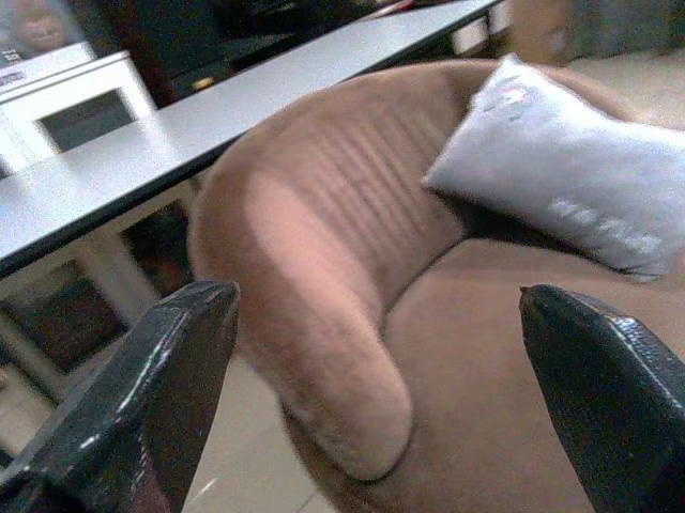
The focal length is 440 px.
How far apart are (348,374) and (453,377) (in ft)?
0.676

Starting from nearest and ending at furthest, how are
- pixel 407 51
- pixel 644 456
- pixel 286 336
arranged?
pixel 644 456
pixel 286 336
pixel 407 51

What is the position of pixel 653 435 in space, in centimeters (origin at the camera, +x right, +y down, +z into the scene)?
(4.4, 2.6, 6.2)

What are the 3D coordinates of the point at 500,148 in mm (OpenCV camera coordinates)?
(257, -180, 723)

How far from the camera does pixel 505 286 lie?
72.5 centimetres

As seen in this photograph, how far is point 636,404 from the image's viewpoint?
66 millimetres

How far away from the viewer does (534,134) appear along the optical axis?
0.701m

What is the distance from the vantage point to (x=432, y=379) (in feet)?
2.028

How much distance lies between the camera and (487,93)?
0.770 metres

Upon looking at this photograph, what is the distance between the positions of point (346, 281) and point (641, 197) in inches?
17.48

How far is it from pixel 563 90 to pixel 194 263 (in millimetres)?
666

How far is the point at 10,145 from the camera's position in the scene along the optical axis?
107.2cm

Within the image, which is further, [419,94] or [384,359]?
[419,94]

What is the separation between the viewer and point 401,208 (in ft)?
2.579

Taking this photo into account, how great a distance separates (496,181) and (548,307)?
67.8 cm

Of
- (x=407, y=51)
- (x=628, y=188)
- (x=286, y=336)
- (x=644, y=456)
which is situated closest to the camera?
(x=644, y=456)

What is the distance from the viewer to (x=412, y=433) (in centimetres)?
56.7

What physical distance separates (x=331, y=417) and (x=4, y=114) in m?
1.132

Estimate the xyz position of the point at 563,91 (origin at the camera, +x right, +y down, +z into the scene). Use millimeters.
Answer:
(371, -281, 737)

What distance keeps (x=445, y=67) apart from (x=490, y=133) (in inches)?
8.76

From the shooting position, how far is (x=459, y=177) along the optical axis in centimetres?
76.4

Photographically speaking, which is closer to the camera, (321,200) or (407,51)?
(321,200)
